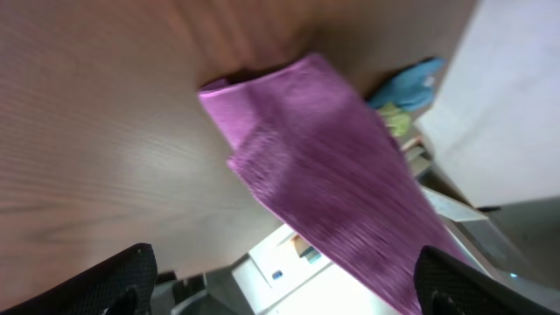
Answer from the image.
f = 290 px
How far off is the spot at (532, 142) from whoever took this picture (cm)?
Estimated at 61.6 centimeters.
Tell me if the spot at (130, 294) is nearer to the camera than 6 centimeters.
no
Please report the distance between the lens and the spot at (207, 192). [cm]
Close to 39.7 centimeters.
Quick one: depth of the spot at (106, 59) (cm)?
Depth: 16.5 centimeters.
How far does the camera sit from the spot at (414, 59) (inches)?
That's 17.8 inches.
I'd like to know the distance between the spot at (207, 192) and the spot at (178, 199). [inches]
About 1.8 inches, straight-line.
